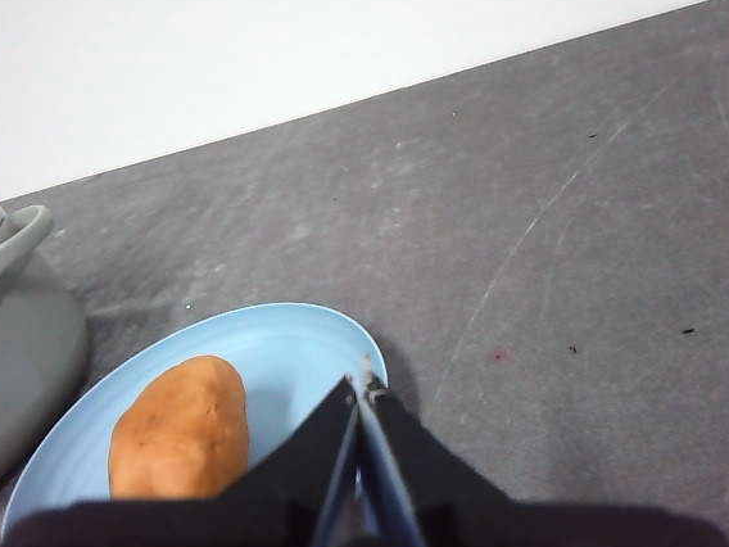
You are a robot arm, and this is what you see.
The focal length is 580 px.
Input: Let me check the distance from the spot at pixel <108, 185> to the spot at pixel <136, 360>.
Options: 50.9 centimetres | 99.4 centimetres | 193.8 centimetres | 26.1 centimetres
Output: 50.9 centimetres
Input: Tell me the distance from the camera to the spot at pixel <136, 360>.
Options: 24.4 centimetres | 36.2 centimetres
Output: 36.2 centimetres
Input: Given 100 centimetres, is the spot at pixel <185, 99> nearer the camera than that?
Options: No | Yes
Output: Yes
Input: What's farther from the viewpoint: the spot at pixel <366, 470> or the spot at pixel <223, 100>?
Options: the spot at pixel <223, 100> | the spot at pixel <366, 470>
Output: the spot at pixel <223, 100>
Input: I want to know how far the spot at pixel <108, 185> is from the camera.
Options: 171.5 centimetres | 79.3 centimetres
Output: 79.3 centimetres
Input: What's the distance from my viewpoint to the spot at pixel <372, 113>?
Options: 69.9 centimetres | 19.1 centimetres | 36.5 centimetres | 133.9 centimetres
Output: 69.9 centimetres
